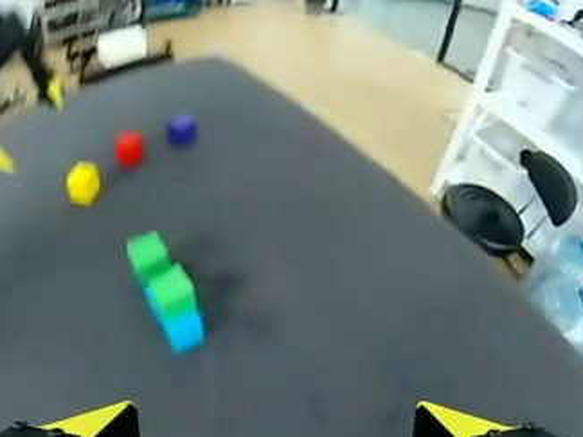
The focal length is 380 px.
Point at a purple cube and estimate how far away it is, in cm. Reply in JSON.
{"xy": [180, 126], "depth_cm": 49.6}
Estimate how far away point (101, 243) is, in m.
0.394
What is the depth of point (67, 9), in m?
2.207
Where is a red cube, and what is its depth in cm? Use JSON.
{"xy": [128, 144], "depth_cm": 46.0}
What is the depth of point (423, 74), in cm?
271.0
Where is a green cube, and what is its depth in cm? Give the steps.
Pixel: (173, 292)
Opposite edges: (162, 273), (182, 314)
Size in the image = √((182 − 162)² + (314 − 273)²) = 46 px
Actual size ≈ 3.8 cm
Distance from the camera = focal length × actual size / size in the image = 380 × 3.8 / 46 = 31.4 cm
